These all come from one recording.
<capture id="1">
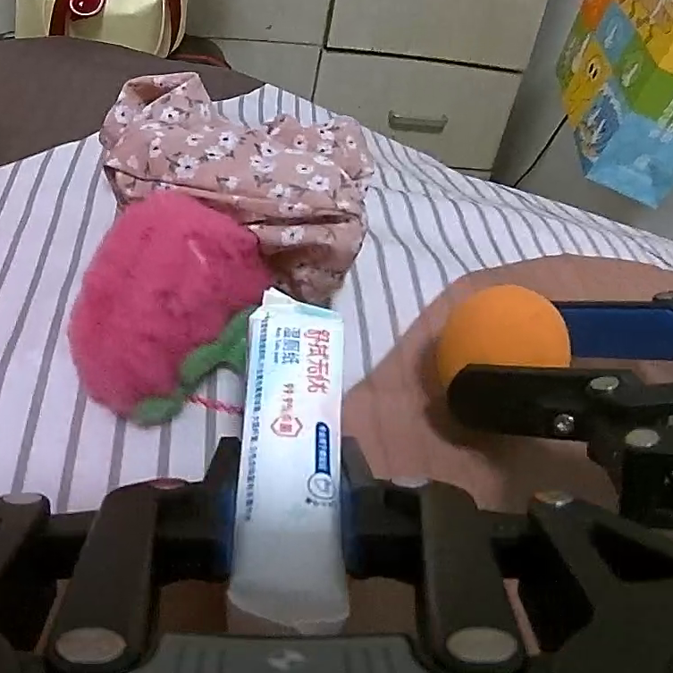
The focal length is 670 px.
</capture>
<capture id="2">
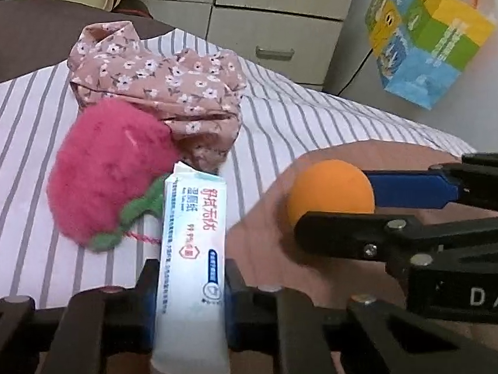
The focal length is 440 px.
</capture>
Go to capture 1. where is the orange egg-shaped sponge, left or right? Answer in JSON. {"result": "right"}
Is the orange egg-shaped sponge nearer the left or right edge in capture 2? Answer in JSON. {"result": "right"}
